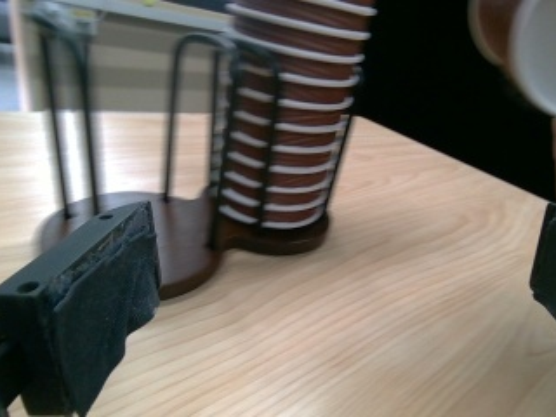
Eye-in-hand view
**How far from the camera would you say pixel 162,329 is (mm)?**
roughly 194 mm

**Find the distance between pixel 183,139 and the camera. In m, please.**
roughly 0.44 m

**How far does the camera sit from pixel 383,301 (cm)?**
roughly 24 cm

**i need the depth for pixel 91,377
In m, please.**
roughly 0.07 m

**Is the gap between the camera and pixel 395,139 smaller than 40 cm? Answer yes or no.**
no

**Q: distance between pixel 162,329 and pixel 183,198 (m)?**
roughly 0.12 m

